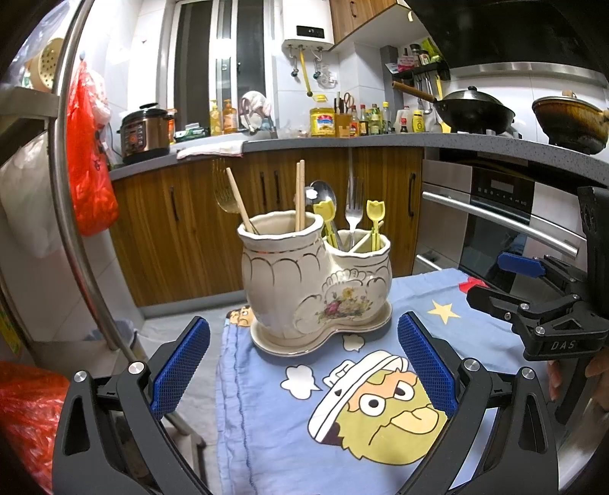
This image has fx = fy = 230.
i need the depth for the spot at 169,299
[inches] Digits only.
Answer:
41.1
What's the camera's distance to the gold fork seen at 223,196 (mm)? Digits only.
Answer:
238
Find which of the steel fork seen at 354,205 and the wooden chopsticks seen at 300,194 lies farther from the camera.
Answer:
steel fork
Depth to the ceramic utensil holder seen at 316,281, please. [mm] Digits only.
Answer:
218
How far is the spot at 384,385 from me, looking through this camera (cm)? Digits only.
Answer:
21.0
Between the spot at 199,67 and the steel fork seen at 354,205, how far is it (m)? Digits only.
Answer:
1.748
